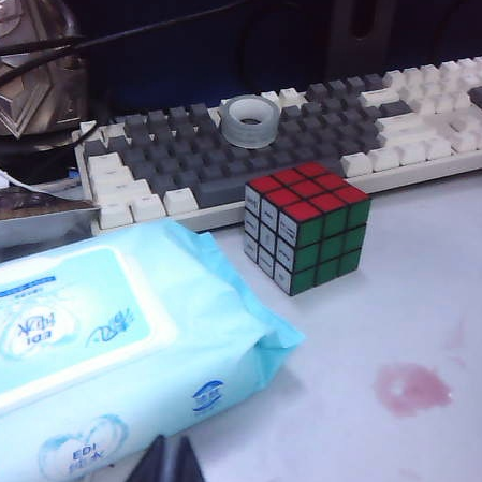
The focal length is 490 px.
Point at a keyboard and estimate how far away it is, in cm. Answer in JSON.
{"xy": [395, 129], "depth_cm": 40.8}
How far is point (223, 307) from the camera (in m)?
0.230
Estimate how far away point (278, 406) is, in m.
0.247
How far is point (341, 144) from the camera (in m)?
0.391
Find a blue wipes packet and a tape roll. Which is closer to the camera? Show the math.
Blue wipes packet: at (25, 373), depth ≈ 19.8 cm
Tape roll: at (249, 116), depth ≈ 41.0 cm
Comparison: 19.8 < 41.0
Closer: blue wipes packet
